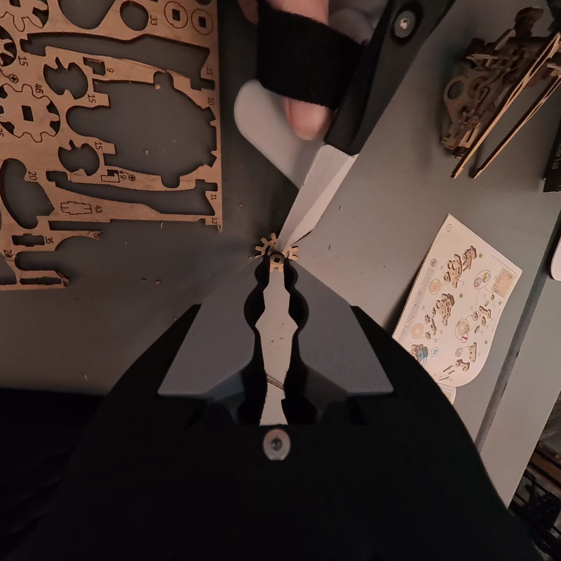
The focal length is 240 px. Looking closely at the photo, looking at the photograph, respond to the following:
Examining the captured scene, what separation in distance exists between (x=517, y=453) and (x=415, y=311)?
400 mm

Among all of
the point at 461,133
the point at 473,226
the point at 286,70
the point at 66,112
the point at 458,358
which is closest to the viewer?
the point at 286,70

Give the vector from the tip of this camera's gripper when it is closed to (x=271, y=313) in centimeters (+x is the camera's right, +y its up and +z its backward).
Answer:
(-0.5, -3.8, -2.5)

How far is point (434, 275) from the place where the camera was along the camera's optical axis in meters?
0.218

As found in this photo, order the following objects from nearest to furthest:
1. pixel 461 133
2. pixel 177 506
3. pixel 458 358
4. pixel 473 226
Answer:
1. pixel 177 506
2. pixel 461 133
3. pixel 473 226
4. pixel 458 358

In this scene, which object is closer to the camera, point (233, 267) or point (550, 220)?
point (233, 267)

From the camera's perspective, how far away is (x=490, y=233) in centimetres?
22.9

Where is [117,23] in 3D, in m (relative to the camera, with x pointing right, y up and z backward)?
(-0.075, 0.119, -0.109)

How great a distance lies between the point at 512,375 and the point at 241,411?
0.365 meters

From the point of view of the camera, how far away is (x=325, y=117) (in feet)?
0.319

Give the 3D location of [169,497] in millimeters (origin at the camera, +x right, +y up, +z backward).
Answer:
(-20, -40, -43)

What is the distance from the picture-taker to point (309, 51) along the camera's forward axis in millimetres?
82

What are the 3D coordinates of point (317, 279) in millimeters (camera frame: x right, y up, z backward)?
(18, 0, -112)

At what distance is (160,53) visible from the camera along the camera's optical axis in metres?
0.119

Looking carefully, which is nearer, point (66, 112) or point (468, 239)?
point (66, 112)

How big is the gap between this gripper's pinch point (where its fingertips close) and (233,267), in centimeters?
3.1

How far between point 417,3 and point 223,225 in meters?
0.121

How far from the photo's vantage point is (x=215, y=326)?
0.085 m

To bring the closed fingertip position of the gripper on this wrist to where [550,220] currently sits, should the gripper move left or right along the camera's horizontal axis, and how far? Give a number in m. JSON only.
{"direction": "right", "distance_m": 0.292}

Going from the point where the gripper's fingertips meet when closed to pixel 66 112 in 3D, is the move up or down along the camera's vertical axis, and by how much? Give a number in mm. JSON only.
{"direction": "up", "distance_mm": 67}

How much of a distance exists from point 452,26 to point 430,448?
256 mm

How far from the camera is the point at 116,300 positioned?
0.467ft

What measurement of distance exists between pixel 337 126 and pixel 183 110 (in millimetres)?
90

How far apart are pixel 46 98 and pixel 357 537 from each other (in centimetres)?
18.8

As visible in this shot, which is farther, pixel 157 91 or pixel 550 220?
pixel 550 220

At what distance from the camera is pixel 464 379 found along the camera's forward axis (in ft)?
0.869

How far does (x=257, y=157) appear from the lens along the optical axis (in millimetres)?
147
